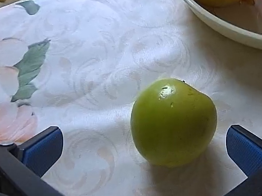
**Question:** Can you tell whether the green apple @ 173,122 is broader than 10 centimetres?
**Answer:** No.

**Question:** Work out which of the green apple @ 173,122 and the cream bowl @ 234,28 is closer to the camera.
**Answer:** The green apple.

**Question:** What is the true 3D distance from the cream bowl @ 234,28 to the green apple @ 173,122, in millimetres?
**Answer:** 91 millimetres.

